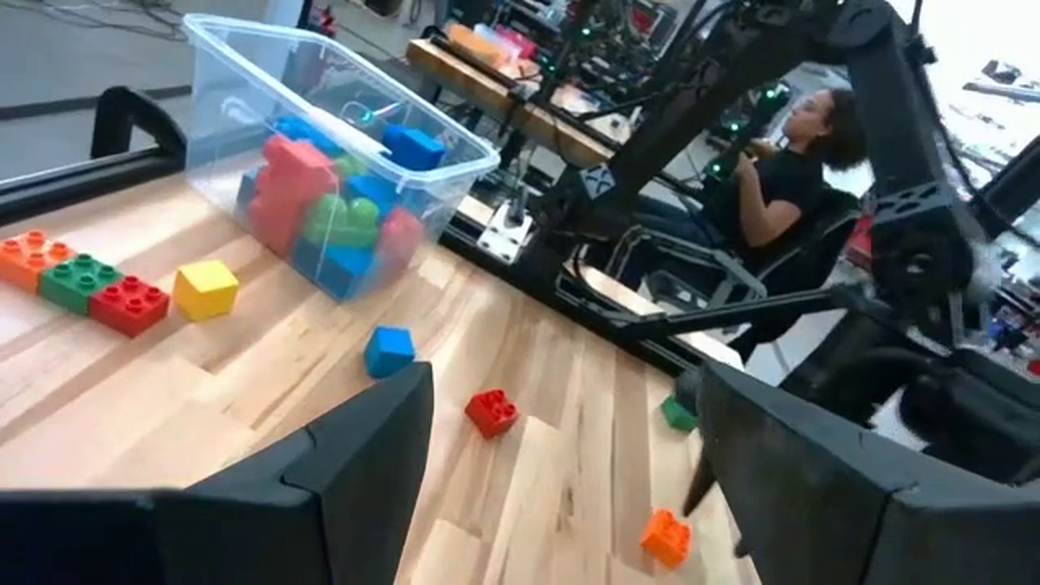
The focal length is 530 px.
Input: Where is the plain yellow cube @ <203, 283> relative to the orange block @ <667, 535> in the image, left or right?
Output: Left
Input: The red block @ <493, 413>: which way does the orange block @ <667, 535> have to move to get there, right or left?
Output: Left
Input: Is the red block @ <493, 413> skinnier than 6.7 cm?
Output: Yes
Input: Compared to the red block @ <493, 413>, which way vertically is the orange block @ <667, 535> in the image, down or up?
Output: Down
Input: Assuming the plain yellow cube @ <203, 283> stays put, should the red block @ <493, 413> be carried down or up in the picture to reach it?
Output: Up
